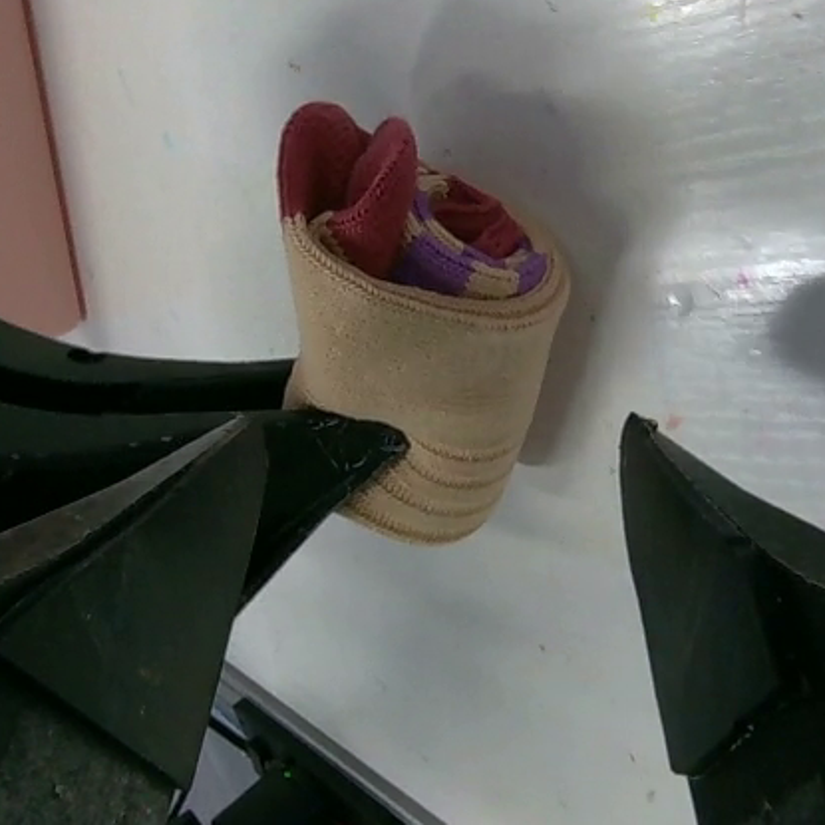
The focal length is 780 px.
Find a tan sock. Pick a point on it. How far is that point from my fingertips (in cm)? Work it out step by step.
Where the fingertips would meet: at (438, 440), depth ≈ 14.9 cm
Tan sock: at (444, 368), depth ≈ 16.6 cm
Forward = object depth - fingertip depth = 16.6 - 14.9 = 1.7 cm
Right of the fingertips ≈ 0.1 cm
Down from the fingertips ≈ -1.3 cm
Distance = √(forward² + right² + down²) = √(1.7² + 0.1² + (-1.3)²) = 2.1 cm
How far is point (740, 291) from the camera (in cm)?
15.3
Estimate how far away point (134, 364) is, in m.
0.197
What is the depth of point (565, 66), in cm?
16.1
